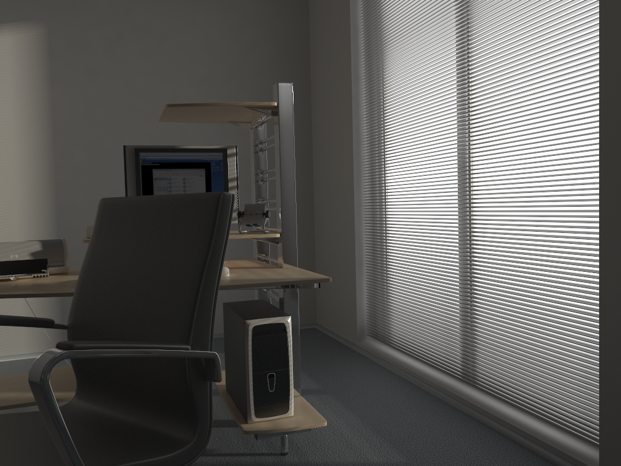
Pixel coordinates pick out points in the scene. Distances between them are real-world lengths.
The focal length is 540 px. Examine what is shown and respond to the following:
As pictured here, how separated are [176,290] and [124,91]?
3.13m

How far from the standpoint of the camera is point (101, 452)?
109 cm

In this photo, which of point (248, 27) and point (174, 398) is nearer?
point (174, 398)

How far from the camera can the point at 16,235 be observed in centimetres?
373

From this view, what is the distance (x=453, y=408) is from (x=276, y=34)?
10.2ft

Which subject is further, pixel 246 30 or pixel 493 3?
pixel 246 30

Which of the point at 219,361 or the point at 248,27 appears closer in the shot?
the point at 219,361

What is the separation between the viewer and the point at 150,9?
13.0 ft

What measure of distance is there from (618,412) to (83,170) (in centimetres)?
352

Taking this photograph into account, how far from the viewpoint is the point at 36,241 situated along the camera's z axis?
95.3 inches

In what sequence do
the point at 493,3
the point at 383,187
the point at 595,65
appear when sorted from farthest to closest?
the point at 383,187 > the point at 493,3 > the point at 595,65

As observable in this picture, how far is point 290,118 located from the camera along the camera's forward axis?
2419 mm

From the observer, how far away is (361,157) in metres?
3.72

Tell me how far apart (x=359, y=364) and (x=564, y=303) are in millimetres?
1578

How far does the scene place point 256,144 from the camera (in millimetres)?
2850

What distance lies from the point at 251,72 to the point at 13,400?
2.97 metres

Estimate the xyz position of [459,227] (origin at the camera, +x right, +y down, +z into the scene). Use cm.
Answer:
(75, -3, 269)

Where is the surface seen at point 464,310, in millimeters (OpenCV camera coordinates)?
(773, 390, 2692)

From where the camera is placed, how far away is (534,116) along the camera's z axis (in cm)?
236

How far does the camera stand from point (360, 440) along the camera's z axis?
231 cm

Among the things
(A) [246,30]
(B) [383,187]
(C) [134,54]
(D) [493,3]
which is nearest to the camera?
(D) [493,3]

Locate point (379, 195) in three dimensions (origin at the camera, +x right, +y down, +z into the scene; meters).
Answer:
(0.45, -0.24, 3.51)

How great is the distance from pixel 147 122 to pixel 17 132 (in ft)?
2.84
